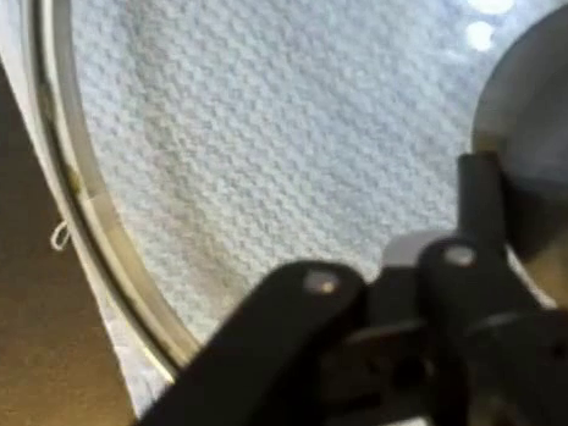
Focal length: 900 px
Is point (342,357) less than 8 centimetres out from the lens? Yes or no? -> no
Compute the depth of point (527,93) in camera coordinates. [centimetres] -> Estimated at 15.6 centimetres.
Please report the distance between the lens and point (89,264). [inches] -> Around 9.0 inches.
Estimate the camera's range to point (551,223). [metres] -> Its depth is about 0.149 metres.
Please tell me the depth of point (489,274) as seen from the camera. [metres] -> Roughly 0.119 metres from the viewpoint.
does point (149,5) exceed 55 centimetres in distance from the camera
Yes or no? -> no
